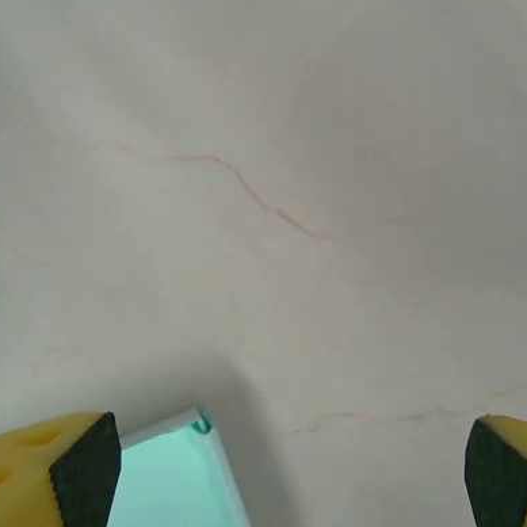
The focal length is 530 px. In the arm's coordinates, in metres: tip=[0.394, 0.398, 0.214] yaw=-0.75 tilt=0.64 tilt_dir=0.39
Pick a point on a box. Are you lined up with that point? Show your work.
Box: at (174, 506)
Where the gripper would land, going straight down: (179, 351)
Error right in the image ≈ -0.001 m
Error up in the image ≈ -0.079 m
Image right, in the arm's axes = (cos(yaw), sin(yaw)) = (cos(-0.75), sin(-0.75)) = (0.732, -0.682)
Image up, in the arm's axes = (-sin(yaw), cos(yaw)) = (0.682, 0.732)
Move = error right * image right + error up * image up = -0.001 * (0.732, -0.682) + (-0.079) * (0.682, 0.732) = (-0.055, -0.057) m
Goal = tip + move = (0.394, 0.398) + (-0.055, -0.057) = (0.339, 0.341) m
Length of the move = sqrt((-0.055)^2 + (-0.057)^2) = 0.079 m
Lined up (within 0.02 m)? 0.079 >= 0.02, so no
